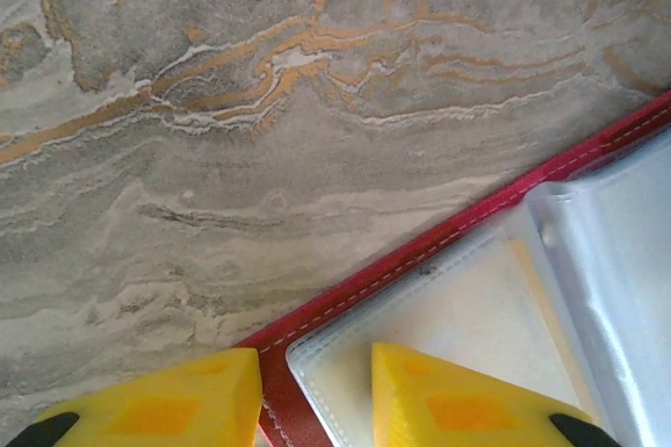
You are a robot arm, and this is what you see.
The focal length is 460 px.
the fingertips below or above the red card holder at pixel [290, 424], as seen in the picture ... above
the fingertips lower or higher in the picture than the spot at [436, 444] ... higher
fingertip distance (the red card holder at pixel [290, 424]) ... 0.6 inches
